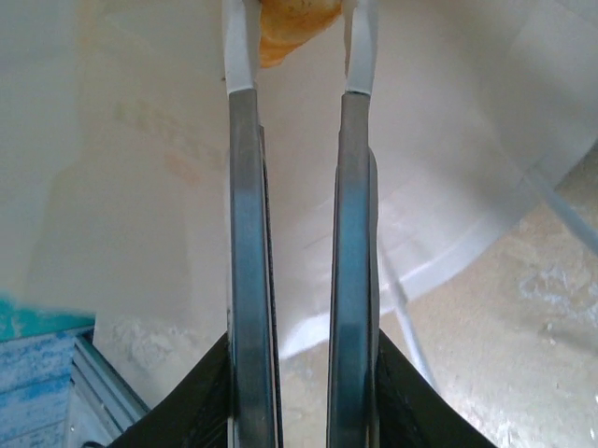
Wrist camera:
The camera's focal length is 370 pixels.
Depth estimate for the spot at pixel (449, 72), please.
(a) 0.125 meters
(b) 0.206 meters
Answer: (b)
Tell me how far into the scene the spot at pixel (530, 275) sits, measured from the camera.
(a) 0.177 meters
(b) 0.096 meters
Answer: (a)
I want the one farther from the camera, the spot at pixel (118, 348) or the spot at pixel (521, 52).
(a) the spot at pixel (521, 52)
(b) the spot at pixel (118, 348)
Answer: (b)
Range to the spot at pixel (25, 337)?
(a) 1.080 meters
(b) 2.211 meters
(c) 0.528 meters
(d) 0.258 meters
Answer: (c)
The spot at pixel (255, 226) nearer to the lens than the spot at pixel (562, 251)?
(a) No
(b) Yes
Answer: (b)
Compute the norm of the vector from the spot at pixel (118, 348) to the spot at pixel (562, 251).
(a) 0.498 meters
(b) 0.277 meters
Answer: (a)
